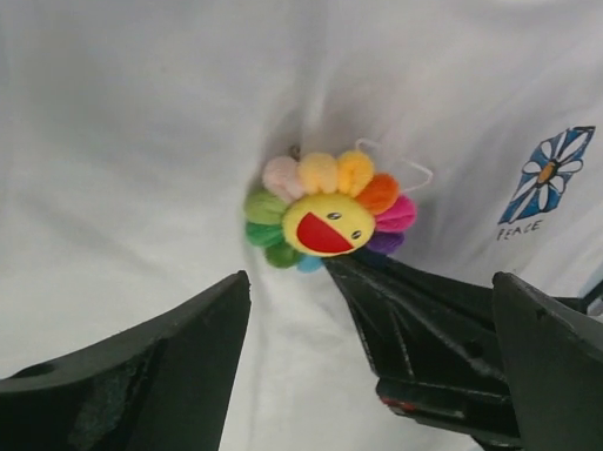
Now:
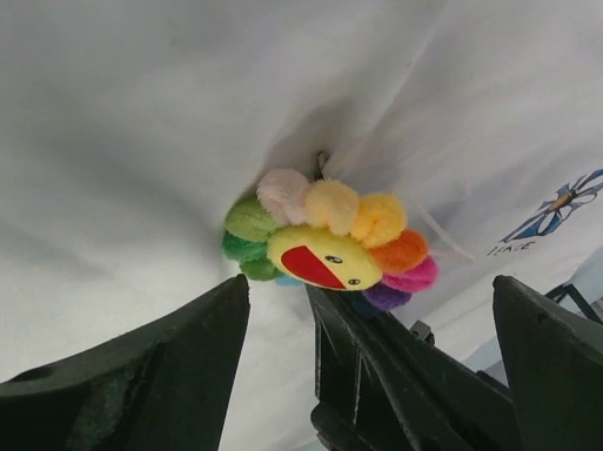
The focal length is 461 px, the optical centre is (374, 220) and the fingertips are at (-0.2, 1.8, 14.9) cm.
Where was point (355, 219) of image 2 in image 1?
[337, 174]
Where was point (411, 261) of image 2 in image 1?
[389, 195]
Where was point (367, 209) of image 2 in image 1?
[343, 164]
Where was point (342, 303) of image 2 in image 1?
[357, 264]
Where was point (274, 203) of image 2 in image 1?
[278, 187]
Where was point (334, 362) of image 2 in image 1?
[376, 335]
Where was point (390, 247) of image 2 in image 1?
[369, 188]
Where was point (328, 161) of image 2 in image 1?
[301, 149]
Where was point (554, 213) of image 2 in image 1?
[546, 186]
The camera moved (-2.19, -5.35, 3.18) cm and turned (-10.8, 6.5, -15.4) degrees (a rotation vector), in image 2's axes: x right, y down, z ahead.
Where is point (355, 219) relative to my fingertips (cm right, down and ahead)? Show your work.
In image 1: (337, 174)
Lens distortion: small
Without the rotation = (337, 174) rotated by (10.8, -6.5, 15.4) degrees = (308, 67)
Disparity in y = 67 - 219 = -152 px
Pixels from centre = 67 - 220 = -153 px
Depth = (focal length * move down - pixels from centre * move ahead) / disparity = (461 * (-5.35) - (-153) * 3.18) / (-152) = (-2466.35 - (-486.54)) / (-152) = -1979.81 / (-152) = 13.0 cm
Right of the camera = (x - centre x) * depth / focal length = (355 - 374) * 13.0 / 461 = -0.5 cm
Down from the camera = (y - centre y) * depth / focal length = (219 - 220) * 13.0 / 461 = 0.0 cm
From the fingertips = (right, down, depth) - fingertips = (-0.5, 0.0, 13.0) - (-0.2, 1.8, 14.9) = (-0.3, -1.8, -1.9) cm
Is that point where the fingertips would close? no
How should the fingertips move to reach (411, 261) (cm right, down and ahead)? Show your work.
In image 1: (389, 195)
Lens distortion: small
Without the rotation = (389, 195) rotated by (10.8, -6.5, 15.4) degrees = (355, 105)
Disparity in y = 105 - 261 = -156 px
Pixels from centre = 105 - 220 = -115 px
Depth = (focal length * move down - pixels from centre * move ahead) / disparity = (461 * (-5.35) - (-115) * 3.18) / (-156) = (-2466.35 - (-365.7)) / (-156) = -2100.65 / (-156) = 13.5 cm
Right of the camera = (x - centre x) * depth / focal length = (411 - 374) * 13.5 / 461 = 1.1 cm
Down from the camera = (y - centre y) * depth / focal length = (261 - 220) * 13.5 / 461 = 1.2 cm
From the fingertips = (right, down, depth) - fingertips = (1.1, 1.2, 13.5) - (-0.2, 1.8, 14.9) = (1.3, -0.6, -1.4) cm
Is that point where the fingertips would close? maybe
